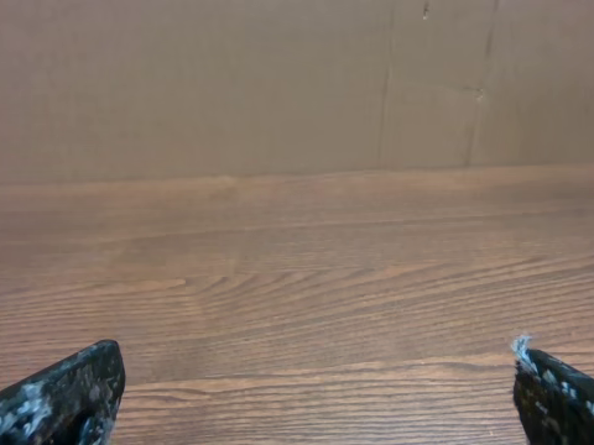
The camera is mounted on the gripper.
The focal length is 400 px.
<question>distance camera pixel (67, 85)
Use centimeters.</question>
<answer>About 55.2 cm</answer>
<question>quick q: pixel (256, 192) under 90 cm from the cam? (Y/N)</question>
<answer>Y</answer>
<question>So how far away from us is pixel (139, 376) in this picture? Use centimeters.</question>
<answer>About 30.1 cm</answer>
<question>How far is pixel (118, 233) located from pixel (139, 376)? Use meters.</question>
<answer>About 0.226 m</answer>
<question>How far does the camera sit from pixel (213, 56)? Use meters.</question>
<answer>About 0.540 m</answer>
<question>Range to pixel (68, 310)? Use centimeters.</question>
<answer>About 36.7 cm</answer>
